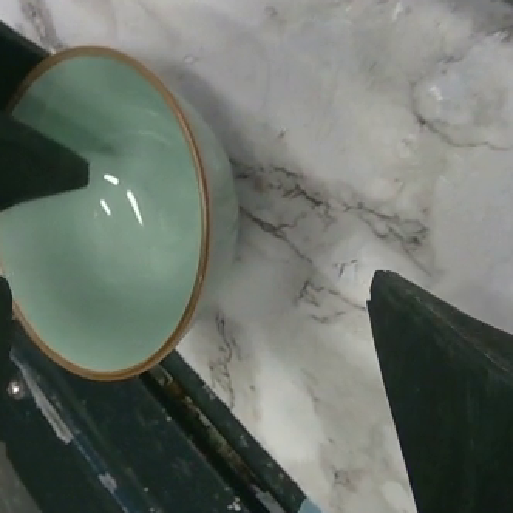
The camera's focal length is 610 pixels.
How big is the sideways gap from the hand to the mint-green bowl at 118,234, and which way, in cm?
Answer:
3.6 centimeters to the left
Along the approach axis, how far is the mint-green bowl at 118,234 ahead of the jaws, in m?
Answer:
around 0.083 meters
